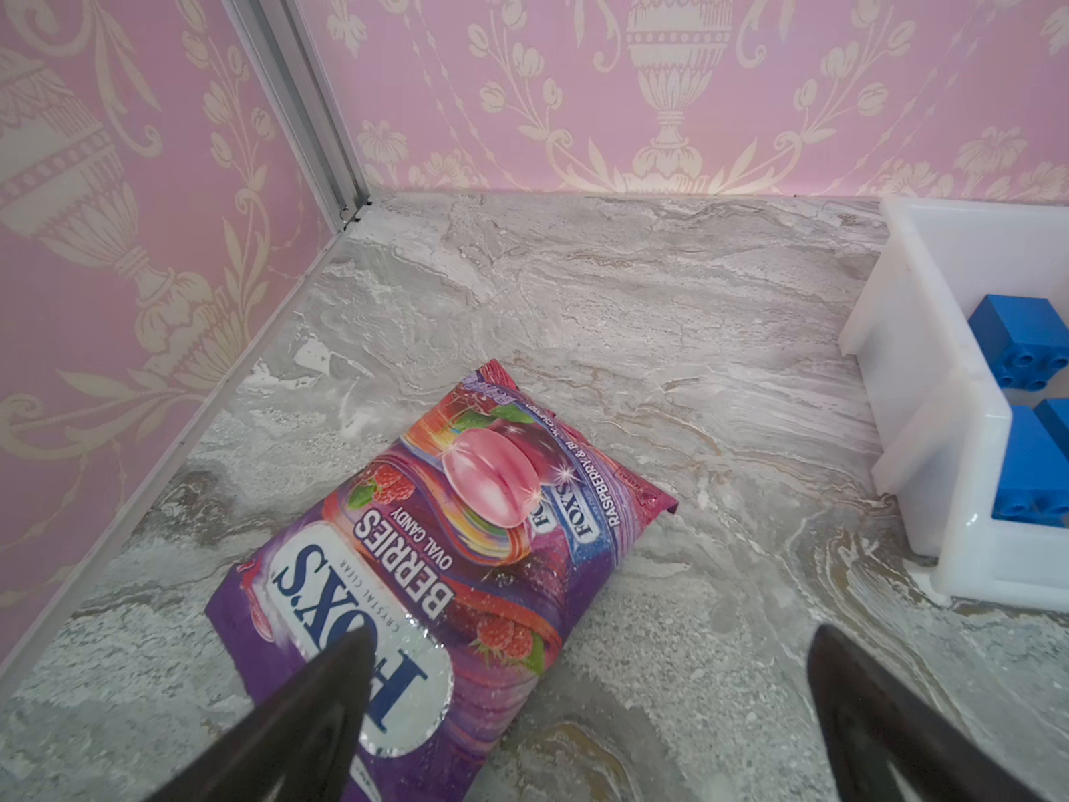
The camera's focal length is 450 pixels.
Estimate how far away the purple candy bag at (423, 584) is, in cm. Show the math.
Physical size ≈ 11.9 cm
Endpoints: (317, 503), (542, 675)
Size in the image = sqrt((542 - 317)^2 + (675 - 503)^2) = 283 px
Distance from the camera = focal length * physical size / size in the image = 450 * 11.9 / 283 = 18.9 cm
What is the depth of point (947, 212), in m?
0.234
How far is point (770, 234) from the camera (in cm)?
36.5
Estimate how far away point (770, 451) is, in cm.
24.0
